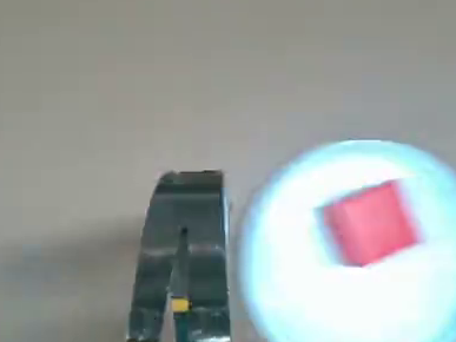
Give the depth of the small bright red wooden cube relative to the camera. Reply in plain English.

About 0.314 m from the camera.

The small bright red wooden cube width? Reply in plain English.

I'd estimate 0.060 m.

